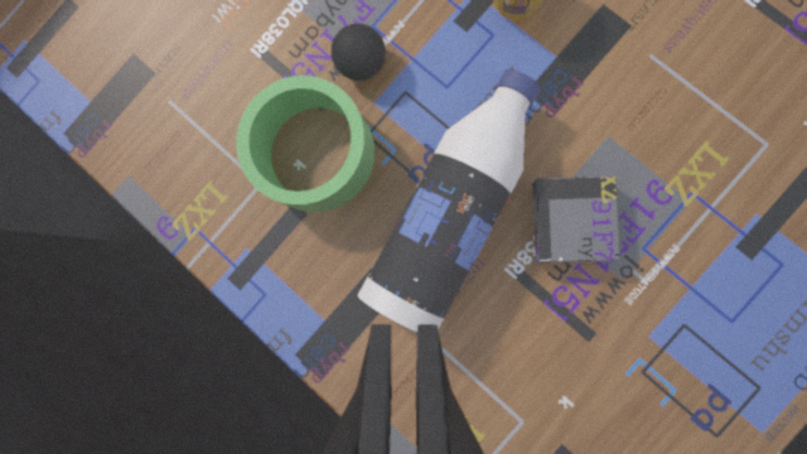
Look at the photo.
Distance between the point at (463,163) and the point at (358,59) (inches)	4.6
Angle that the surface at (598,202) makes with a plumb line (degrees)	90
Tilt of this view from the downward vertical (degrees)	8
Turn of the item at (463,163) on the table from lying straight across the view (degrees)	62
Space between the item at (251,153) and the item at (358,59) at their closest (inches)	0.6
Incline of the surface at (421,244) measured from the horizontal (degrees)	10
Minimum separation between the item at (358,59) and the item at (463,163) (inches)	2.9
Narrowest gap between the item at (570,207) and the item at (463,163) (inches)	0.5
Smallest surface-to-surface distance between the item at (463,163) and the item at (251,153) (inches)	1.7
